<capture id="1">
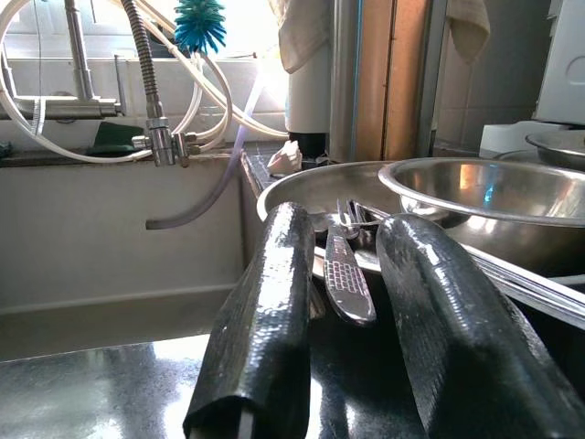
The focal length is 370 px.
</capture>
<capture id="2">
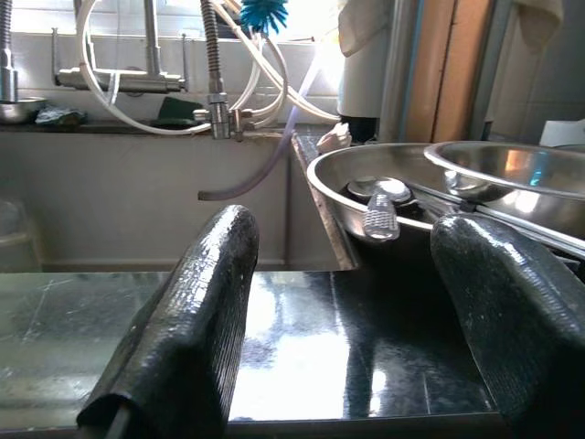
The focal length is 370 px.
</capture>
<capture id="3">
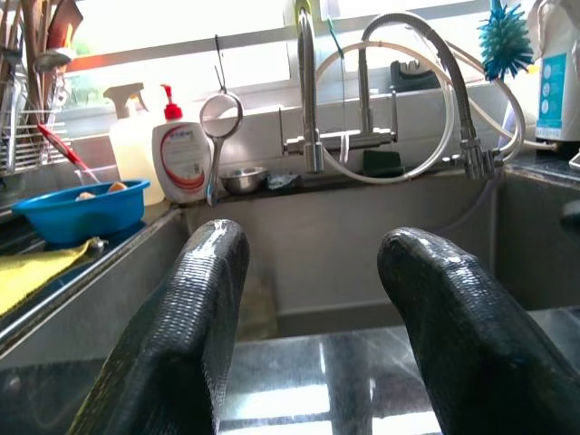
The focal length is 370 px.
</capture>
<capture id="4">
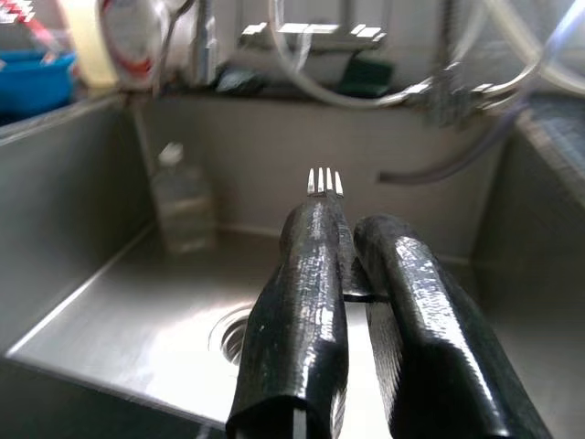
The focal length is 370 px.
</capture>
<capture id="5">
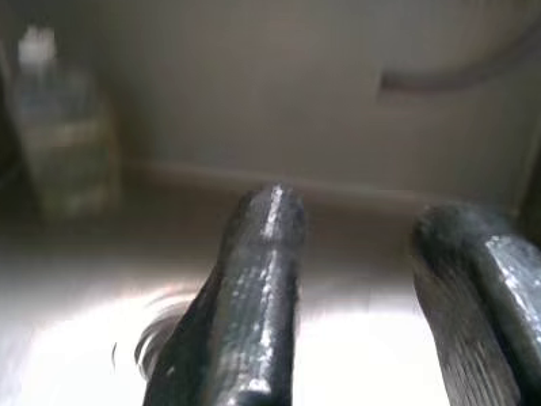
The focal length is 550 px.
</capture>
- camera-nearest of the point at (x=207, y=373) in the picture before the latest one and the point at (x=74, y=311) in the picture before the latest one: the point at (x=207, y=373) in the picture before the latest one
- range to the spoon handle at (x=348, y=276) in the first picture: 0.113 metres
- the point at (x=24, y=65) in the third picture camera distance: 0.536 metres
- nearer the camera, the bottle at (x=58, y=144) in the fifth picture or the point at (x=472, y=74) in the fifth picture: the point at (x=472, y=74) in the fifth picture
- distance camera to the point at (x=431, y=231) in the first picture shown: 0.081 metres
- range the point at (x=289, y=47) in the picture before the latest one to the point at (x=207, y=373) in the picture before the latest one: 0.397 metres
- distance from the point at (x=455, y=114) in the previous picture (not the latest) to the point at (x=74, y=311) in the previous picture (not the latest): 0.503 metres
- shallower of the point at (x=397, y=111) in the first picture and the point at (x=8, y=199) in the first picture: the point at (x=397, y=111) in the first picture
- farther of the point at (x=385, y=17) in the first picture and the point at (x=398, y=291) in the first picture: the point at (x=385, y=17) in the first picture
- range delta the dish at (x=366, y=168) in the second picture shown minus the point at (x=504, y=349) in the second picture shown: 0.212 metres
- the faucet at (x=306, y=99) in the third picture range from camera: 0.440 metres
